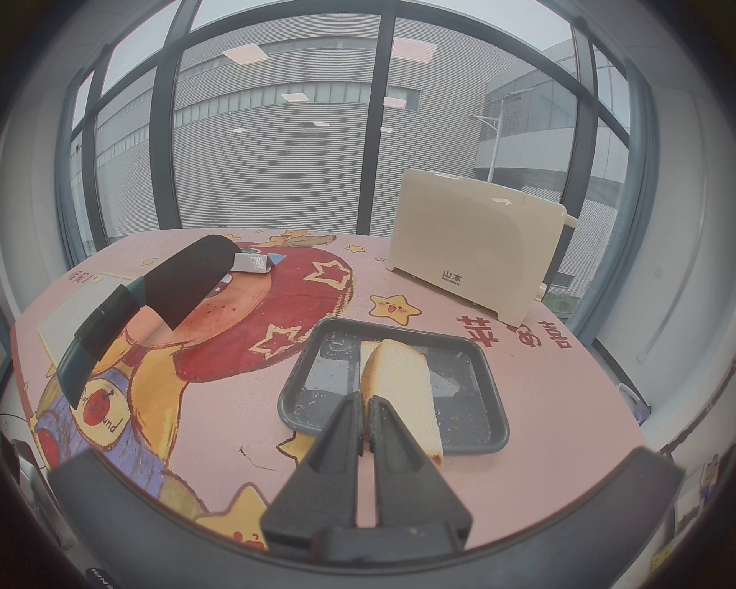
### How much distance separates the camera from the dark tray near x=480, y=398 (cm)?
14.0 centimetres.

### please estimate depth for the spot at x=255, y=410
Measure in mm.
117 millimetres.

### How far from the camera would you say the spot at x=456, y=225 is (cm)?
23.6 centimetres.

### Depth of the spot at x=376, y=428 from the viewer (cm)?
6.9 centimetres.

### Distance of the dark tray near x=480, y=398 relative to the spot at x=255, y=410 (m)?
0.171 metres.

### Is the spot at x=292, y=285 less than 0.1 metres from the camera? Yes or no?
No.

